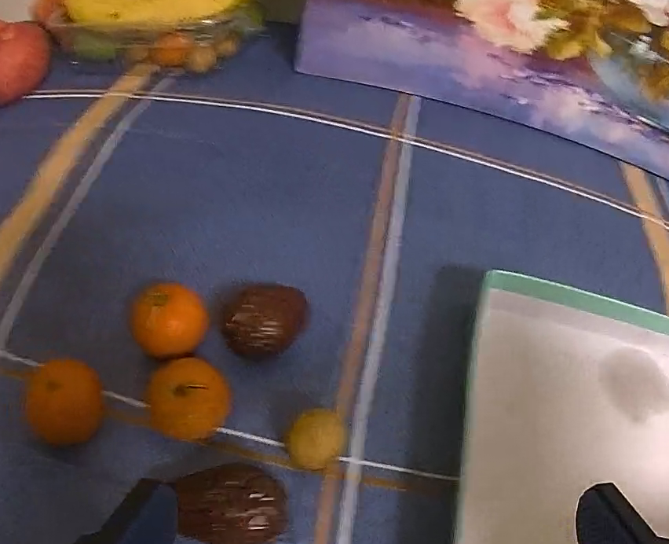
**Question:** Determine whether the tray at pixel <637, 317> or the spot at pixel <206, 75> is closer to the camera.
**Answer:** the tray at pixel <637, 317>

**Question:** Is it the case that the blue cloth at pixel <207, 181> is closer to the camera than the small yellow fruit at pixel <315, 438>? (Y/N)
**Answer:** N

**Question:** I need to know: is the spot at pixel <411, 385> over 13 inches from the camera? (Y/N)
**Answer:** N

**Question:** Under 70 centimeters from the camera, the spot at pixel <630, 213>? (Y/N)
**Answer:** Y

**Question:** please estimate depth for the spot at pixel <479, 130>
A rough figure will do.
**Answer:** 36 centimeters

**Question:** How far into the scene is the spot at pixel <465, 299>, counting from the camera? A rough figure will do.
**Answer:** 26 centimeters

